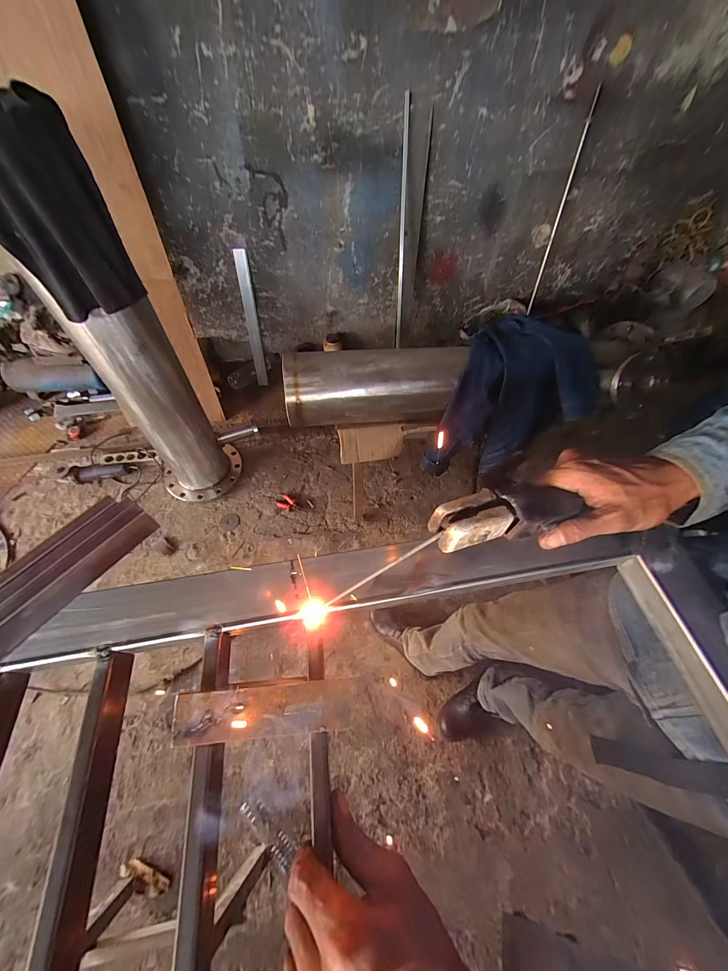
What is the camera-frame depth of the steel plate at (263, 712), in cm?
25.5
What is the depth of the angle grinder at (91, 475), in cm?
147.8
